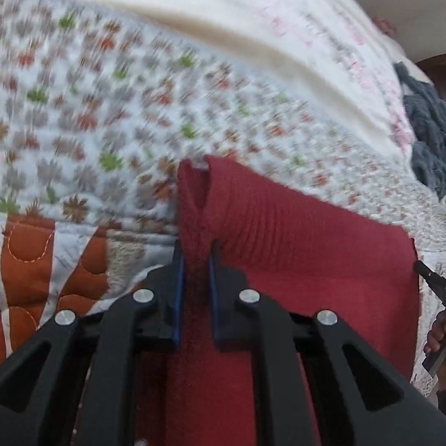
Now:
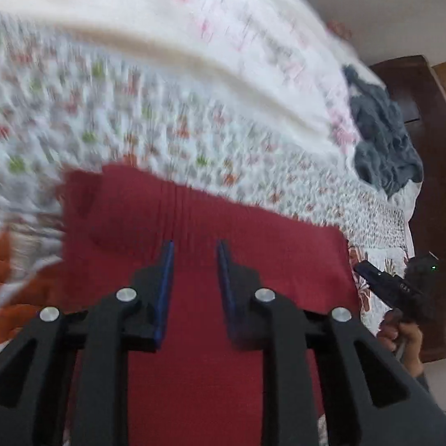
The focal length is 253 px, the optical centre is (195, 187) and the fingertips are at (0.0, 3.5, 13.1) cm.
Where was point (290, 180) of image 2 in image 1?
[364, 181]
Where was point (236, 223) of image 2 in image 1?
[324, 224]
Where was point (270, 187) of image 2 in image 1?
[348, 188]
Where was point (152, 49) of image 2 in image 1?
[234, 41]
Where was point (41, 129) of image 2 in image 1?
[133, 120]
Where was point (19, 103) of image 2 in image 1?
[104, 91]
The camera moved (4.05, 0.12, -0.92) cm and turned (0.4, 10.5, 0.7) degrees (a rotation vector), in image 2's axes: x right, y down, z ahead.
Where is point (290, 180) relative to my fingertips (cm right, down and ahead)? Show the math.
Same point in image 1: (364, 181)
Lens distortion: too large to triangulate
Depth ≈ 33.4 cm
Right of the camera ≈ 13.4 cm
Down from the camera ≈ -1.0 cm
From the fingertips = (right, down, depth) - fingertips = (13.4, -1.0, 33.4) - (0.0, 3.5, 13.1) = (13.4, -4.5, 20.3) cm
If I closed now, would that point be between the fingertips? no
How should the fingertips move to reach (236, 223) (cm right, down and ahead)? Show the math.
Same point in image 1: (324, 224)
Lens distortion: too large to triangulate
Depth ≈ 22.9 cm
Right of the camera = (x - centre x) · depth / focal length = (236 - 195) · 22.9 / 253 = 3.7 cm
Down from the camera = (y - centre y) · depth / focal length = (223 - 187) · 22.9 / 253 = 3.3 cm
From the fingertips = (right, down, depth) - fingertips = (3.7, 3.3, 22.9) - (0.0, 3.5, 13.1) = (3.7, -0.2, 9.8) cm
If I closed now, would that point be between the fingertips? no
